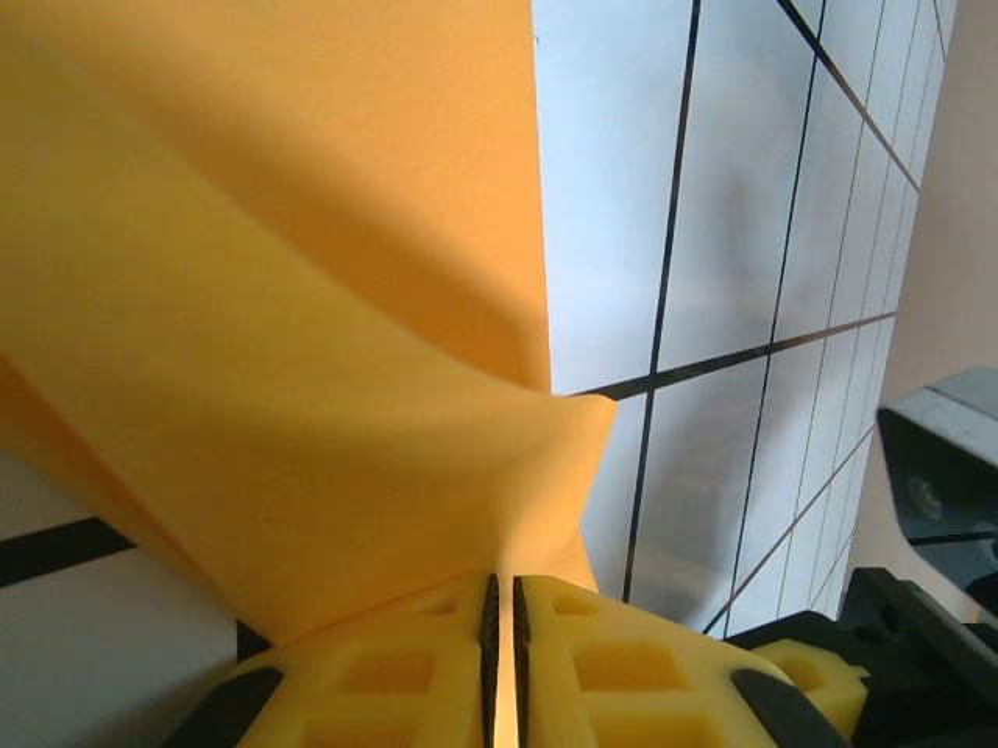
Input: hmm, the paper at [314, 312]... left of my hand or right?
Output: Pretty sure it's left.
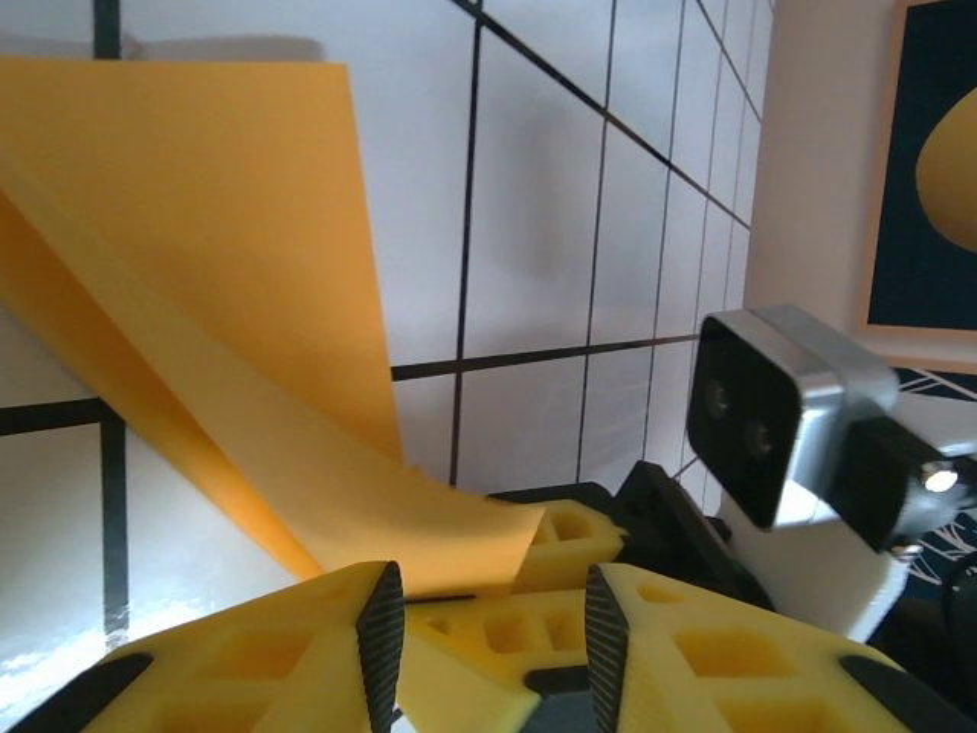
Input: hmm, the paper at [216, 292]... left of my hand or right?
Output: Pretty sure it's left.
